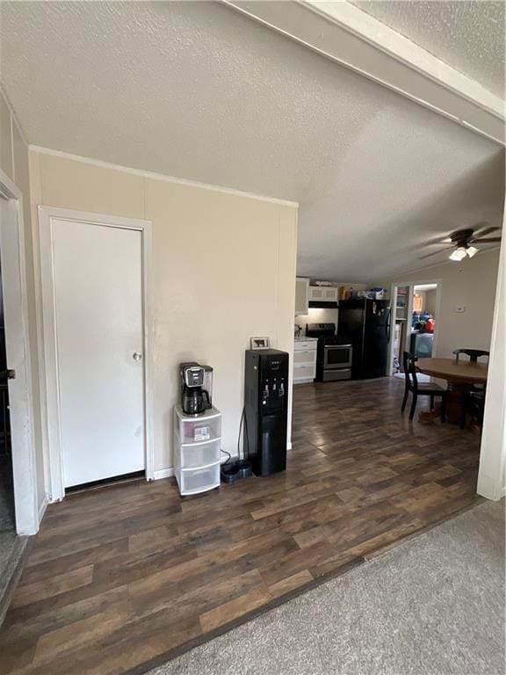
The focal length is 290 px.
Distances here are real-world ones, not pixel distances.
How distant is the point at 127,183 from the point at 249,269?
1.15 meters

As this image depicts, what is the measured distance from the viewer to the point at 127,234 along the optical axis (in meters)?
2.19

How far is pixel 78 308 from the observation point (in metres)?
2.10

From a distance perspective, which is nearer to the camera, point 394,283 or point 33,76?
point 33,76

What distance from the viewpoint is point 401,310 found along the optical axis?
651 centimetres

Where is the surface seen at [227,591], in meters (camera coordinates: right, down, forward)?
(-0.13, 1.29, 1.45)

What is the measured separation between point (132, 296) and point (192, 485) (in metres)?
1.54

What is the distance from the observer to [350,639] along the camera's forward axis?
4.05 ft

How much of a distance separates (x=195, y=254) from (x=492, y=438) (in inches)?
109

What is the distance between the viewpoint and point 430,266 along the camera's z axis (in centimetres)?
563

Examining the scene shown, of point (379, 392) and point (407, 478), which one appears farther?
point (379, 392)

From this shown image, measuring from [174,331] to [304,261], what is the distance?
304 cm

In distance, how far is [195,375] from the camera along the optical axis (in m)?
2.22

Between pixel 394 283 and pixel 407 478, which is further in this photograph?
pixel 394 283

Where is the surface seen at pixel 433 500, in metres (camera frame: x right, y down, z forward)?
(1.38, 1.24, 2.18)

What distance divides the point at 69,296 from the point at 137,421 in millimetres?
1097

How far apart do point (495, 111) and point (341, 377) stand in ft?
15.2

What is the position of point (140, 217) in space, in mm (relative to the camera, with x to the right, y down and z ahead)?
(-853, -913, 2176)

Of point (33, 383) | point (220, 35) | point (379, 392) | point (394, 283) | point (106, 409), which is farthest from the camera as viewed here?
point (394, 283)

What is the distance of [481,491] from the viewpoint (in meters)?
2.25

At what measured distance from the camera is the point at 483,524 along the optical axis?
1.94m

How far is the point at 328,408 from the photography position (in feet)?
13.8

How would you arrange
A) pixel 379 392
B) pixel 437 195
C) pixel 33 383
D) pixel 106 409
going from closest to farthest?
pixel 33 383 < pixel 106 409 < pixel 437 195 < pixel 379 392
